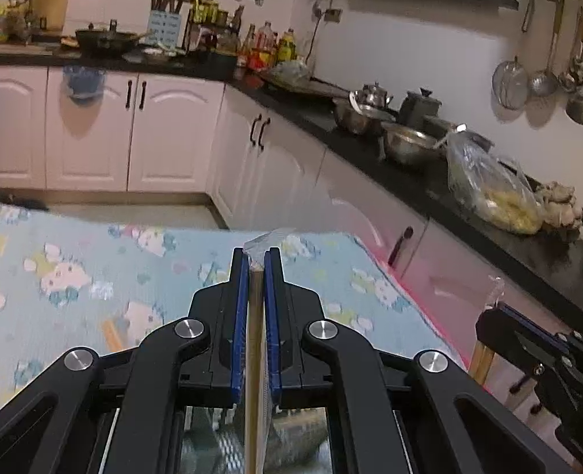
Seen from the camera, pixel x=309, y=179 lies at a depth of 40.5 inches.
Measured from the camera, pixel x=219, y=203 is 65.0 inches away.
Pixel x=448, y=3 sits 41.6 inches from the camera.
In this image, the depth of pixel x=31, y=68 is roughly 40.4 inches.
